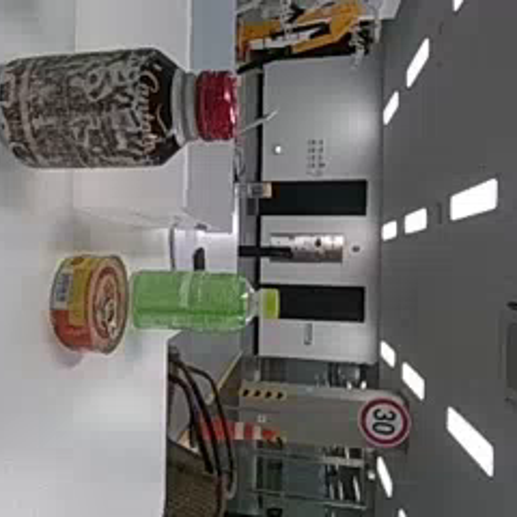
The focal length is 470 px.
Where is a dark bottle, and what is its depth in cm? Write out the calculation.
Position in the image: (98, 108)
Edge pixels: (116, 52), (116, 166)
Size in pixels = 166 - 52 = 114 px
Real size ≈ 6.0 cm
Distance = focal length · real size / size in pixels = 470 · 6.0 / 114 = 24.7 cm
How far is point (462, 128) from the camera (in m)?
3.92
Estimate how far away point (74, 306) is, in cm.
32.4
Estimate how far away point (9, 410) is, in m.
0.29
